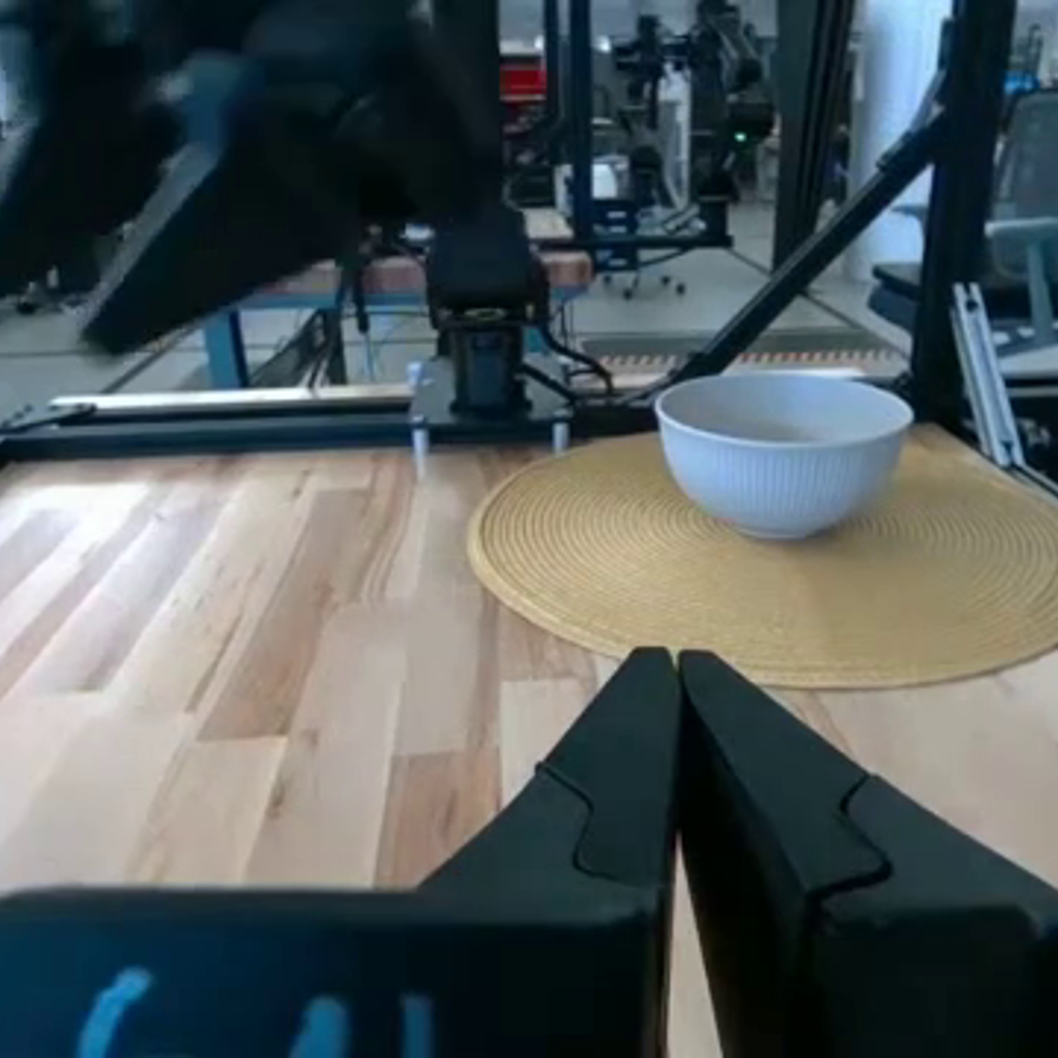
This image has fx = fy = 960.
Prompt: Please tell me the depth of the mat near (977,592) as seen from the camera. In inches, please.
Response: Depth: 20 in.

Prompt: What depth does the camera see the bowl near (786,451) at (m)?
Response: 0.51 m or so.

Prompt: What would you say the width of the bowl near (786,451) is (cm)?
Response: Probably around 13 cm.

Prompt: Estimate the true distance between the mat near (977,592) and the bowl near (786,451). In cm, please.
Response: About 13 cm apart.

